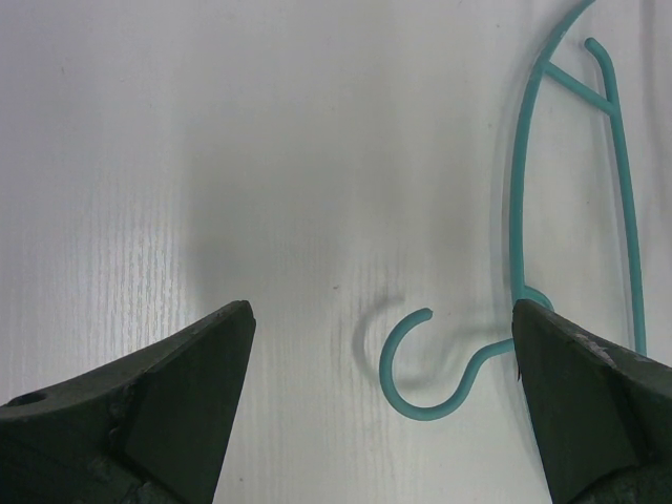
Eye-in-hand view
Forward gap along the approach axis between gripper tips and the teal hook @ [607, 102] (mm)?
169 mm
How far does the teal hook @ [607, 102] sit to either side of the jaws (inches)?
5.5 in right
